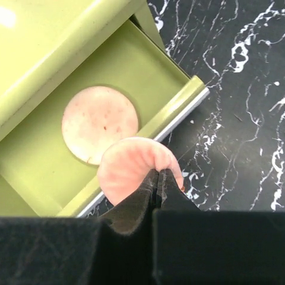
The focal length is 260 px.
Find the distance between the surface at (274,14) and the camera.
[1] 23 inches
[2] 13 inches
[2]
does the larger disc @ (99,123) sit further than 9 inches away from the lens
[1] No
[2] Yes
[2]
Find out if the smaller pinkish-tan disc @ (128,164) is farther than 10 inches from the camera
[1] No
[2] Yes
[1]
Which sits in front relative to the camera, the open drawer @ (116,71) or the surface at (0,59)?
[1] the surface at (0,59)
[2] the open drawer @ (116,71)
[1]
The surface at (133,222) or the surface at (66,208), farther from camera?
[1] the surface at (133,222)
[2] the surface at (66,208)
[2]
